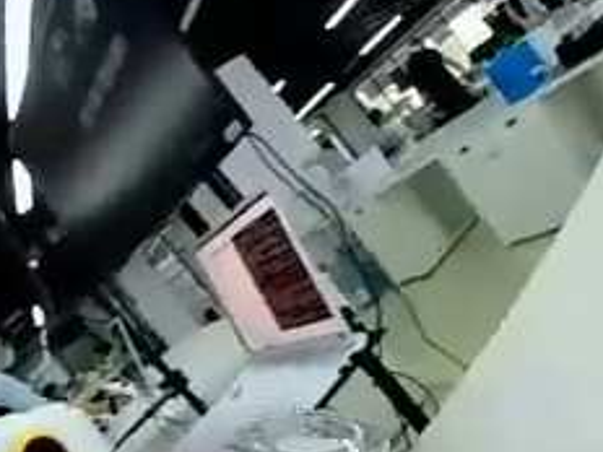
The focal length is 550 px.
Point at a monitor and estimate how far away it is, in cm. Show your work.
Pixel: (279, 302)
Edges: (228, 221), (304, 339)
Apparent size = √((304 - 228)² + (339 - 221)²) = 140 px
True size ≈ 22.1 cm
Depth = focal length · true size / apparent size = 550 · 22.1 / 140 = 86.8 cm
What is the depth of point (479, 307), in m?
2.85
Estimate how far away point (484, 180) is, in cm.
301.7
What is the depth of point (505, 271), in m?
3.00
